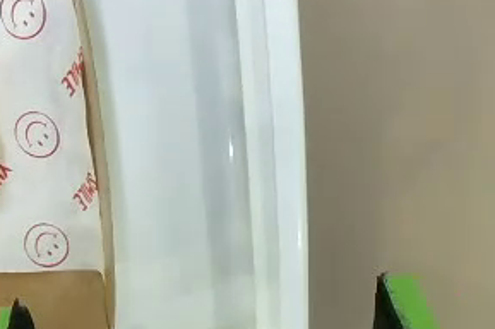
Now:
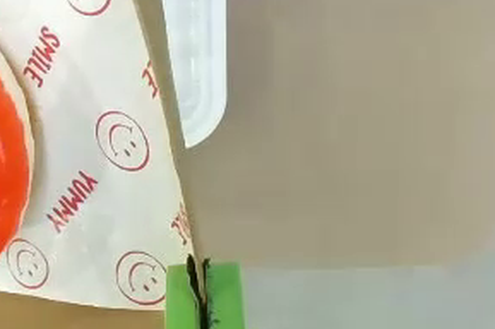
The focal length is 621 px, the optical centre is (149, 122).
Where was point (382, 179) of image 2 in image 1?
out of view
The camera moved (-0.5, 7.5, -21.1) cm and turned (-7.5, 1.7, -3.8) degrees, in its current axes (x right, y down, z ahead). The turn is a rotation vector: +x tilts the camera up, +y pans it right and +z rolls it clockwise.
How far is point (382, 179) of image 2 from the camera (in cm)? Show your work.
In image 1: out of view, so can't triangulate
Estimated depth ≈ 48.2 cm
